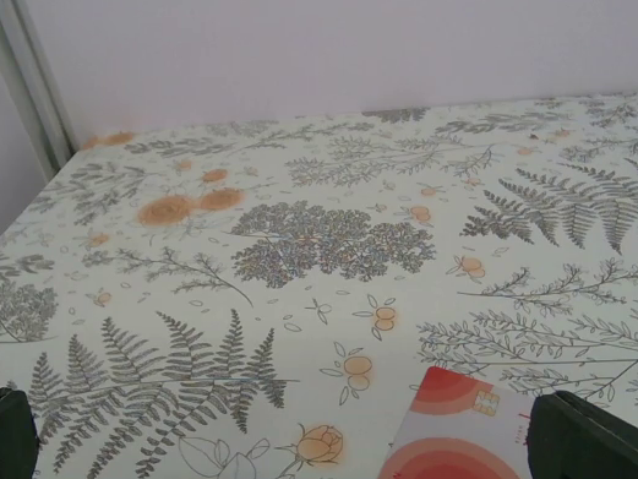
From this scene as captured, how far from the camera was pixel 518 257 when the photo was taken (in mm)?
302

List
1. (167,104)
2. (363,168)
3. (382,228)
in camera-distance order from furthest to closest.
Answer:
1. (167,104)
2. (363,168)
3. (382,228)

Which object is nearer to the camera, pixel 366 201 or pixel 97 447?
pixel 97 447

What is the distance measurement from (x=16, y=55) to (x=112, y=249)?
0.747ft

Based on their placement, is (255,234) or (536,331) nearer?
(536,331)

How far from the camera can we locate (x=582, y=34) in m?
0.441

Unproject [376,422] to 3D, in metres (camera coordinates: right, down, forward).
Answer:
(0.023, 0.076, 0.224)

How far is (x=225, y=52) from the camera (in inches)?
17.86

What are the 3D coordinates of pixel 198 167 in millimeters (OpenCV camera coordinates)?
(-99, -59, 427)

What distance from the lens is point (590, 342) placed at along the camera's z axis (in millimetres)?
251

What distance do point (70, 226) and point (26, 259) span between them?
0.133ft

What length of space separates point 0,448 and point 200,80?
1.414 ft

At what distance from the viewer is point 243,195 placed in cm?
38.4

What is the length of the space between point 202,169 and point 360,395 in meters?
0.252

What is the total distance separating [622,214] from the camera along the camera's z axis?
0.326 meters

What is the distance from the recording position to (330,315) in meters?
0.278

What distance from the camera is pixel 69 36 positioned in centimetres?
44.4

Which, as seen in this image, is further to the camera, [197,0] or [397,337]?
[197,0]

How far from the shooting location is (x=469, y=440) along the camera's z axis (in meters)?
0.215

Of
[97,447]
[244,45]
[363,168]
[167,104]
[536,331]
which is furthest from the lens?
[167,104]

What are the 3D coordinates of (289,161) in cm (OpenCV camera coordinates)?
(-2.4, -6.3, 42.3)

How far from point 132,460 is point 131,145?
0.332 m

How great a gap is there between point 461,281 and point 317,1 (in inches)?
10.45
